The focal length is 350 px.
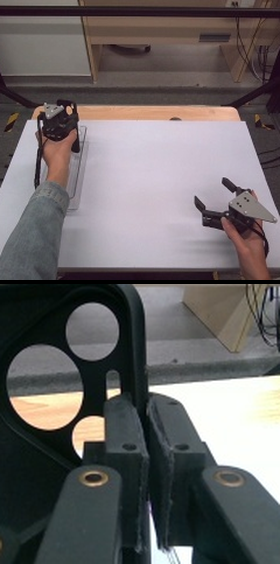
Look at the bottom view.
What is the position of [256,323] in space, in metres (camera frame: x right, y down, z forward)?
(0.532, -0.466, 1.637)

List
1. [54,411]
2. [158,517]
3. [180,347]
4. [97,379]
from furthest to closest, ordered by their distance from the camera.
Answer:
[180,347] > [54,411] > [97,379] > [158,517]

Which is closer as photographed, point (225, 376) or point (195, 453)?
point (195, 453)

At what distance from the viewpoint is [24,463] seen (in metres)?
0.149

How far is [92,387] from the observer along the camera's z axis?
0.135m

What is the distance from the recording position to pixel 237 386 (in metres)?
0.407

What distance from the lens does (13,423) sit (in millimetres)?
148

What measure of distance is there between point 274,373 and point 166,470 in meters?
1.483

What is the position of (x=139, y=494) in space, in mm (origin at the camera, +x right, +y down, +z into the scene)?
(0, 16, 83)

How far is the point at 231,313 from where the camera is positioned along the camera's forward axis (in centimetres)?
167.9

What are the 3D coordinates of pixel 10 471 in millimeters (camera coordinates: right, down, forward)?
(-57, 21, 150)

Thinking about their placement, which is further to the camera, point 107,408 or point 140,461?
point 107,408

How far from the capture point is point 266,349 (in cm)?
177.8

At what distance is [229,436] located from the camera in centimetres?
31.3

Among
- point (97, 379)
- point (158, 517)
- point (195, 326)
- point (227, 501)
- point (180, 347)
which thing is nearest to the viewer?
point (227, 501)

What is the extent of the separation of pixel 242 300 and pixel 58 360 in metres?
0.869

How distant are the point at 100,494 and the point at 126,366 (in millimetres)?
61

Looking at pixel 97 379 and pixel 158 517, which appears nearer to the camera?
pixel 158 517

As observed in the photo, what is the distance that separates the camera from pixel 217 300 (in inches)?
68.98

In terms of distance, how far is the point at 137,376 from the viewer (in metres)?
0.114

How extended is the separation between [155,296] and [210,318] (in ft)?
1.449

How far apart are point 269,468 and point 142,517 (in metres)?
0.230

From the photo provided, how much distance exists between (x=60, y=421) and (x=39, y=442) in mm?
165
